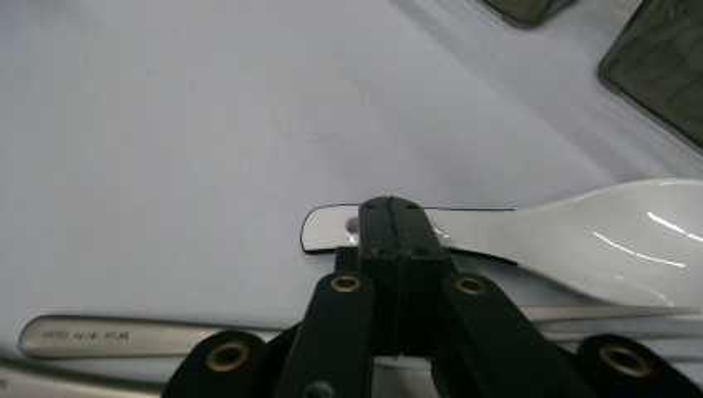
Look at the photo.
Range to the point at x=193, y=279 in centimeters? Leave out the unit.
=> 12.6
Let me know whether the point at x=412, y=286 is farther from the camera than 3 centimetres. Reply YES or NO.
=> YES
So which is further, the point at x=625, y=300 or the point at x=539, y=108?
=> point at x=539, y=108
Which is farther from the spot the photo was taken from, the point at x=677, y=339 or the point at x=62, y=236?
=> point at x=62, y=236
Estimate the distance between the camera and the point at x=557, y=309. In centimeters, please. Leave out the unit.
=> 9.2
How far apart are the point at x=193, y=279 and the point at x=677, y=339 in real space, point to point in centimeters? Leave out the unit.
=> 14.0
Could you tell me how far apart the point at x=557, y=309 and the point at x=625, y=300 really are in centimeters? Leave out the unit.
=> 1.7
